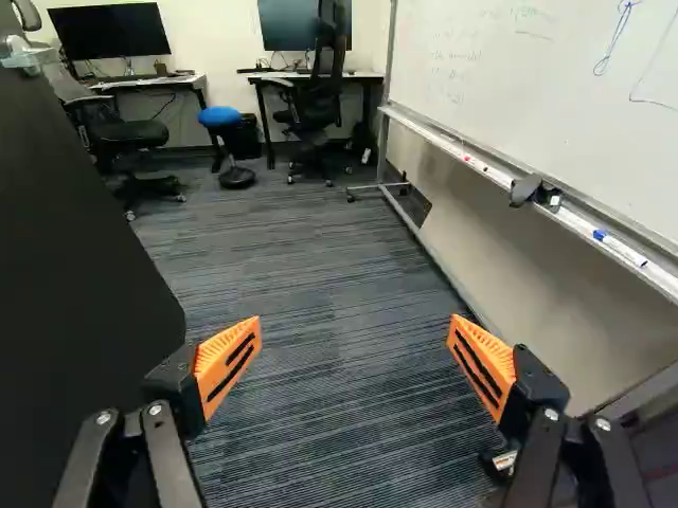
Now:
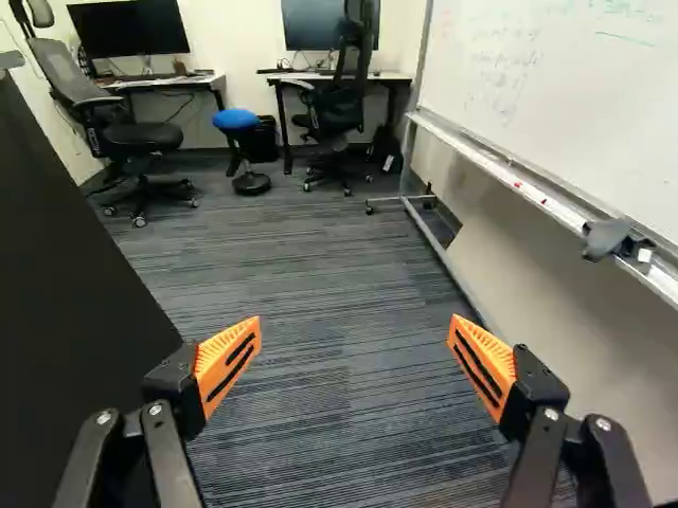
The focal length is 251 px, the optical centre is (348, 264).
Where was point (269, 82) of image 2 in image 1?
[250, 80]
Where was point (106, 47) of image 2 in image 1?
[88, 49]
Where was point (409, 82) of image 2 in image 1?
[381, 79]
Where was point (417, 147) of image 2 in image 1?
[391, 139]
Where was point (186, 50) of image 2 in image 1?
[167, 51]
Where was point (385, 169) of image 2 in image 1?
[363, 161]
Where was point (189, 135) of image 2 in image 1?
[172, 133]
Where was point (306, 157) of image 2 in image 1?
[288, 152]
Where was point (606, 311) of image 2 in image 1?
[540, 256]
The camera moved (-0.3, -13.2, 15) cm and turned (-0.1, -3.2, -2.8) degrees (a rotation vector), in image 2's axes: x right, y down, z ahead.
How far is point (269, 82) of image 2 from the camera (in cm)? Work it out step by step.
In image 1: (250, 80)
Lens distortion: small
Without the rotation = (250, 80) rotated by (0.1, 3.2, 2.8) degrees = (275, 79)
Disparity in x = 275 − 269 = 6 px, too small to triangulate
Depth ≈ 201.6 cm
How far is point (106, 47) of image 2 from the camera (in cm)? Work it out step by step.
In image 1: (88, 49)
Lens distortion: too large to triangulate
Depth ≈ 196.9 cm
